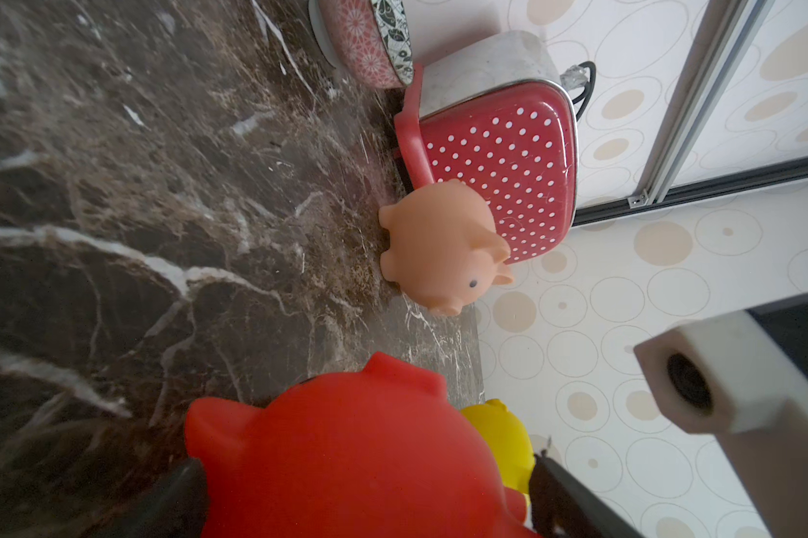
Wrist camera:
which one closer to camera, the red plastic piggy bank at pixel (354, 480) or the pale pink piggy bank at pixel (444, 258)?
The red plastic piggy bank

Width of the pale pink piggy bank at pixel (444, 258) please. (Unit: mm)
About 108 mm

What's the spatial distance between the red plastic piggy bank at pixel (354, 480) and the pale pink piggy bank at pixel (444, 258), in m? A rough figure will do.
About 0.22 m

